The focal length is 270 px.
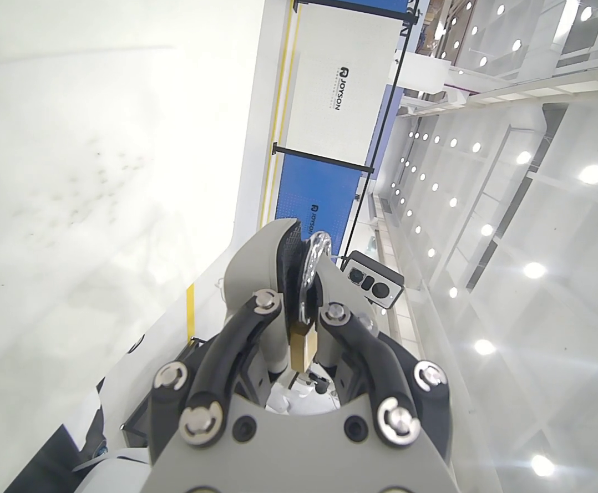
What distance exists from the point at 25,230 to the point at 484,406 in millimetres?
10460

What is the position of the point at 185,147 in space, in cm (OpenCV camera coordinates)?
(-16.3, -14.2, 37.9)

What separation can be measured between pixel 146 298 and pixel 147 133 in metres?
0.240

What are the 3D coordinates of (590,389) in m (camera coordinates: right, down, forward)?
(6.766, 3.329, 5.361)

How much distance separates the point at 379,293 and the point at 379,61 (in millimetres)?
2912

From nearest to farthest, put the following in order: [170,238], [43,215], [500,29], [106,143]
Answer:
[43,215] → [106,143] → [170,238] → [500,29]

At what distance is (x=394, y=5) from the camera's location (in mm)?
2206

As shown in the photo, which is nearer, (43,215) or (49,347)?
(43,215)

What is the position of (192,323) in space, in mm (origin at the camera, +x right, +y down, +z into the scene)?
(-878, 632, 2197)

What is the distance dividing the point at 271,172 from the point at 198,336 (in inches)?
78.34

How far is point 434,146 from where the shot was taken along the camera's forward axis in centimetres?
1159.1

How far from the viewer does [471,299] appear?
8800 millimetres

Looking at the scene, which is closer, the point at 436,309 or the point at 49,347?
the point at 49,347

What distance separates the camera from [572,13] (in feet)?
20.772

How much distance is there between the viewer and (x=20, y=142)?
0.179 meters

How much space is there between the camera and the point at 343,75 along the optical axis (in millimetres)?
2571

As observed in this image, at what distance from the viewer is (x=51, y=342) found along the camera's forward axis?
0.258m

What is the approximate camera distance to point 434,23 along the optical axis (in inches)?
423.84

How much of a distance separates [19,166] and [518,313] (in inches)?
395.69

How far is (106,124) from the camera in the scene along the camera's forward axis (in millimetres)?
245

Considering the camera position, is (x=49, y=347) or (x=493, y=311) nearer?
(x=49, y=347)

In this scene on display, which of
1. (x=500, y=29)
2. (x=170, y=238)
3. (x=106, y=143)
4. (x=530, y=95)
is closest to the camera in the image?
(x=106, y=143)

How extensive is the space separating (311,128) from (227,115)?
8.689 feet
